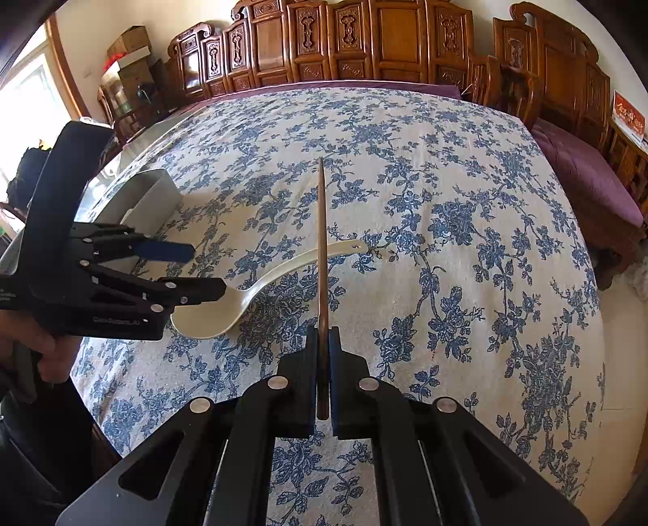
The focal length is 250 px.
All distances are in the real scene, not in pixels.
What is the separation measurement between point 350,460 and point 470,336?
4.73 inches

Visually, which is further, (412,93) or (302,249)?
(412,93)

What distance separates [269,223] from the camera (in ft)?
0.82

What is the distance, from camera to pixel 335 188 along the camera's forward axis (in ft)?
0.88

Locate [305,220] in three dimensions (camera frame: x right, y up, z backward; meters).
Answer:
(-0.017, 0.053, -0.245)

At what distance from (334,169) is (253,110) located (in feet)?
1.27

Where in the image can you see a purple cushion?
[587,170]

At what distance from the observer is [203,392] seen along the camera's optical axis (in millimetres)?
161

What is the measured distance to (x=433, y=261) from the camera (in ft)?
0.65

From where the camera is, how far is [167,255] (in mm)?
193

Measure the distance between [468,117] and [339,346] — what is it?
1.692ft

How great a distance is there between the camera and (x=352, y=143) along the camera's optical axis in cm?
31.9

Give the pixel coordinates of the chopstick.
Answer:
(322, 263)

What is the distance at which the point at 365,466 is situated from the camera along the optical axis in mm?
120

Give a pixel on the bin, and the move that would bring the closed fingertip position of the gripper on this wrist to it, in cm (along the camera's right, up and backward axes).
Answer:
[150,198], offset (-22.2, 13.2, -12.5)

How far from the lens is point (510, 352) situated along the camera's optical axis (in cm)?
14.1

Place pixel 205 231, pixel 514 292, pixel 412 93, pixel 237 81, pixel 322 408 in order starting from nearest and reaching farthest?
1. pixel 322 408
2. pixel 514 292
3. pixel 205 231
4. pixel 412 93
5. pixel 237 81

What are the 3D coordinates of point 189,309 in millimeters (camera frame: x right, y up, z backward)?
(-107, -29, -179)

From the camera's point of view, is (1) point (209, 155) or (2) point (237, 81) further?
(2) point (237, 81)

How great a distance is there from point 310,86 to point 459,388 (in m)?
1.23
